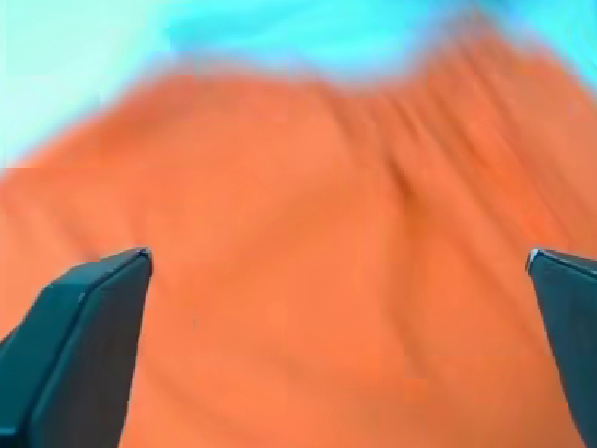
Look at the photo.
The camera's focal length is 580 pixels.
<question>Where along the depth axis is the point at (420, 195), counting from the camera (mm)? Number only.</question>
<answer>286</answer>
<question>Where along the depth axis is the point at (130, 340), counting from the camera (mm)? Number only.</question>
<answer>93</answer>
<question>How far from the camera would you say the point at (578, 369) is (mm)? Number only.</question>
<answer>91</answer>
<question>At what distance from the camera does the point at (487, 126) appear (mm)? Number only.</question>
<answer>299</answer>
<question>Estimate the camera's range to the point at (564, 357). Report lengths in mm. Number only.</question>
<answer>96</answer>
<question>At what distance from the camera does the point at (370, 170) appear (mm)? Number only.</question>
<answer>301</answer>
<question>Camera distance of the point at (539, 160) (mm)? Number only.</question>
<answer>279</answer>
